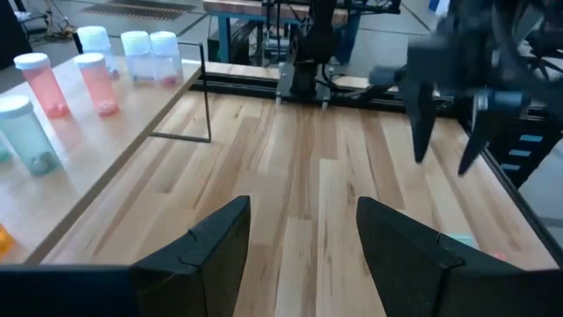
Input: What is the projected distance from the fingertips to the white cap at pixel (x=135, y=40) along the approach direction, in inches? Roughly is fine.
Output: 11 in
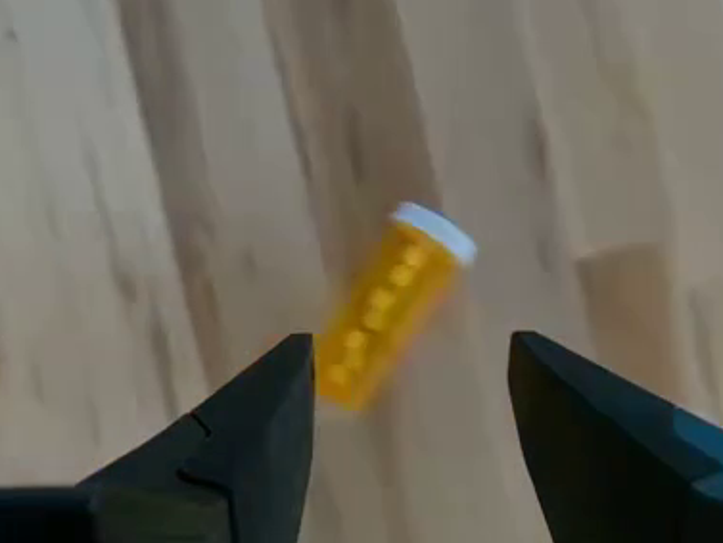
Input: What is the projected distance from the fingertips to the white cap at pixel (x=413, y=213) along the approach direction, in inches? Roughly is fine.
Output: 3 in
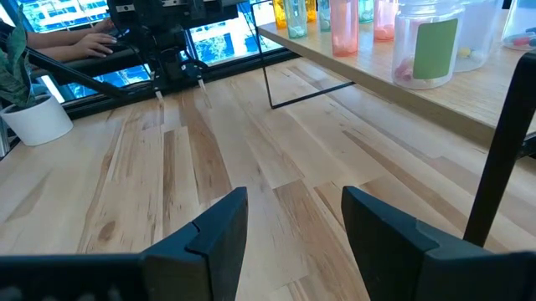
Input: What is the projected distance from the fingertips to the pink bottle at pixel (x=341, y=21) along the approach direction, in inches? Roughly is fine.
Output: 6 in
